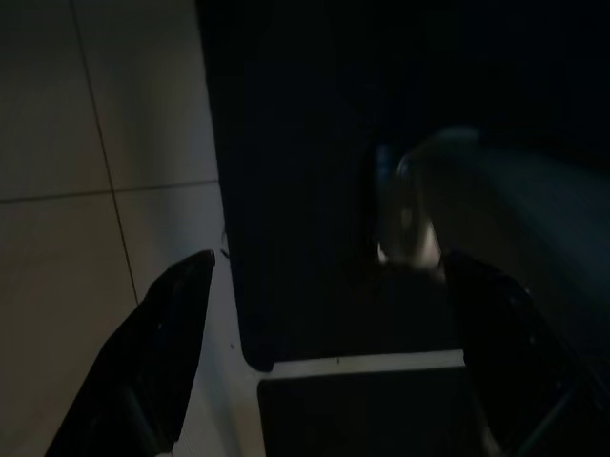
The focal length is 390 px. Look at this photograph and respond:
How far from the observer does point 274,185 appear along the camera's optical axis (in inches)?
21.21

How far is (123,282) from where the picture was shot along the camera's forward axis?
0.60 m

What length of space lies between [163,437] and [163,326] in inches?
0.83

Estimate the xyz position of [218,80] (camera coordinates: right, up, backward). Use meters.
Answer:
(-0.120, 0.196, -0.515)

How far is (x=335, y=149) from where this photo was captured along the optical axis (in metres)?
0.52

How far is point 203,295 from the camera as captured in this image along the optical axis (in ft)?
0.34

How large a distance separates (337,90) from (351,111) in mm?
32

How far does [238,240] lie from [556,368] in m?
0.52

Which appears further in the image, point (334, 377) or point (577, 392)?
point (334, 377)

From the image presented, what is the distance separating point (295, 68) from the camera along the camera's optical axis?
0.51m

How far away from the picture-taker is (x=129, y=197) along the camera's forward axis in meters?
0.57

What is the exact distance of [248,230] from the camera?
558 mm

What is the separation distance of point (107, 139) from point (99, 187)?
0.07 metres

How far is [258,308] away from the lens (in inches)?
23.16

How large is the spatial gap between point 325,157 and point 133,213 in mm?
294

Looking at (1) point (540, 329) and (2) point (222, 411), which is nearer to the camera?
(1) point (540, 329)

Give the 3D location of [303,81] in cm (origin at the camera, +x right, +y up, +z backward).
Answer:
(-0.7, 19.1, -50.7)

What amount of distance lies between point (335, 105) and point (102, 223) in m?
0.38

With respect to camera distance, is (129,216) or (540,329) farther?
(129,216)

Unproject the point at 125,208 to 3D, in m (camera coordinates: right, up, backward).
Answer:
(-0.271, 0.029, -0.571)

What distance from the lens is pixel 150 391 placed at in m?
0.07
